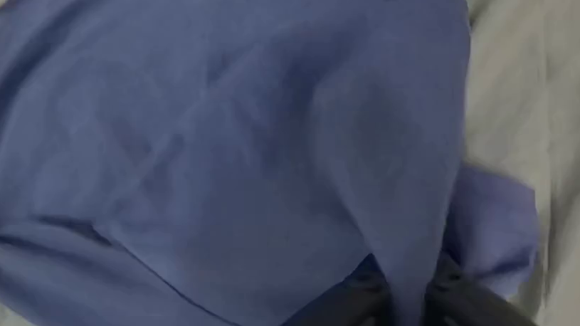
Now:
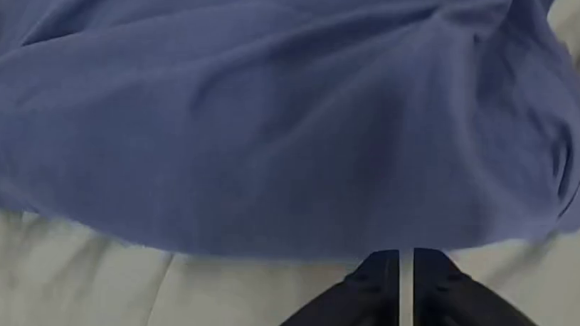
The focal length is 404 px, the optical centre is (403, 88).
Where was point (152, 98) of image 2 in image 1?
[118, 87]
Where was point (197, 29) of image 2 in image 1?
[154, 26]
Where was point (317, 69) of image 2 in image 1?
[246, 45]
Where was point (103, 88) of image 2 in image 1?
[79, 85]
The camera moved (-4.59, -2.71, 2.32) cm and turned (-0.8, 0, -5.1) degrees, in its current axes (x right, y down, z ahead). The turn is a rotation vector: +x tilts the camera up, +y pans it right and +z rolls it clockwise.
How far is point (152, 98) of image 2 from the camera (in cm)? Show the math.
In image 1: (118, 87)
Lens distortion: too large to triangulate
Estimated depth ≈ 21.0 cm
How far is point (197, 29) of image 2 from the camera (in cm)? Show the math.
In image 1: (154, 26)
Lens distortion: too large to triangulate
Estimated depth ≈ 23.0 cm
